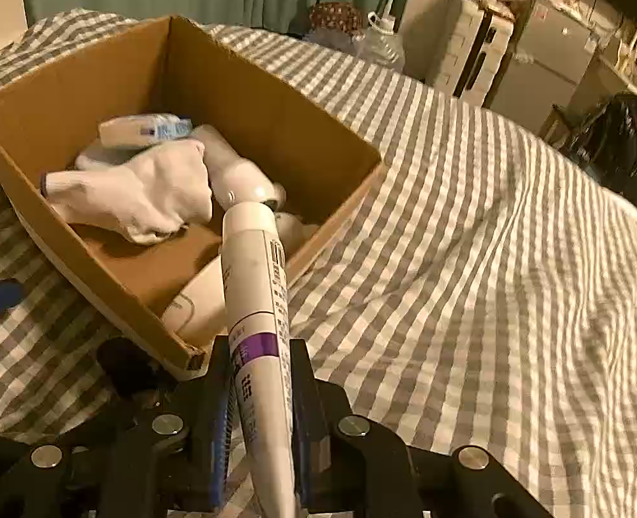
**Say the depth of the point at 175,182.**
27.1 cm.

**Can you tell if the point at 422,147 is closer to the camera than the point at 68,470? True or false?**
False.

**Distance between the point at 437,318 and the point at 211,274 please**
17.8 cm.

